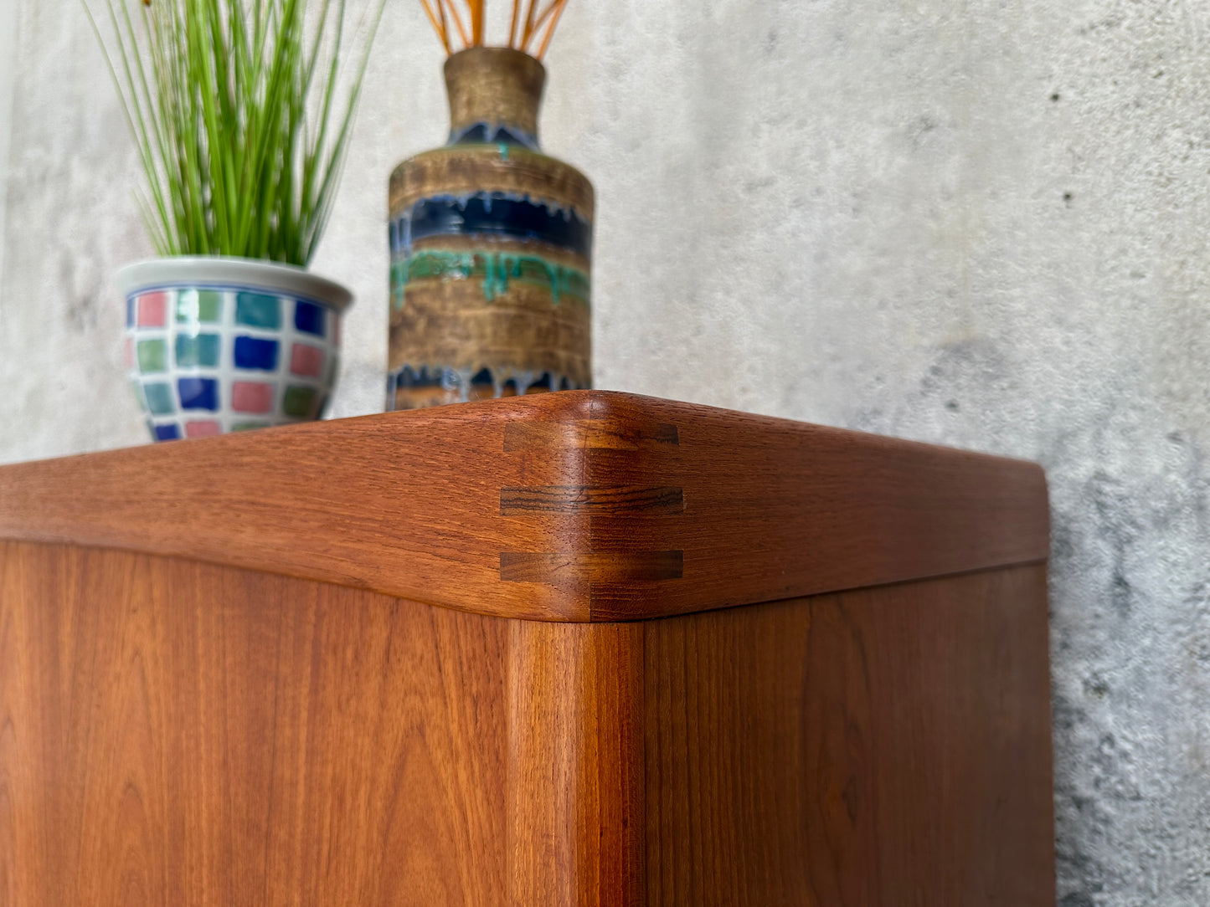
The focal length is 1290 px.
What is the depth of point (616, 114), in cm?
100.8
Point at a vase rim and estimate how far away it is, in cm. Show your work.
Pixel: (233, 274)
Endpoints: (121, 268), (351, 292)
Size in pixels = sqrt((351 - 121)^2 + (292 - 268)^2) = 231 px
Physical size ≈ 13.5 cm
Distance from the camera = focal length * physical size / size in pixels = 1290 * 13.5 / 231 = 75.4 cm
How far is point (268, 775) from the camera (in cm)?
52.7
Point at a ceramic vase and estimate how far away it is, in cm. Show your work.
Pixel: (489, 247)
Endpoints: (481, 396), (500, 48)
Size in pixels = sqrt((500 - 481)^2 + (396 - 48)^2) = 349 px
Physical size ≈ 18.7 cm
Distance from the camera = focal length * physical size / size in pixels = 1290 * 18.7 / 349 = 69.1 cm
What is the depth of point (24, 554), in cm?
69.2
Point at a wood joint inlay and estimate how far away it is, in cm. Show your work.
Pixel: (592, 499)
Endpoints: (500, 499), (684, 499)
Size in pixels = 684 - 500 = 184 px
Physical size ≈ 6.3 cm
Distance from the camera = focal length * physical size / size in pixels = 1290 * 6.3 / 184 = 44.2 cm
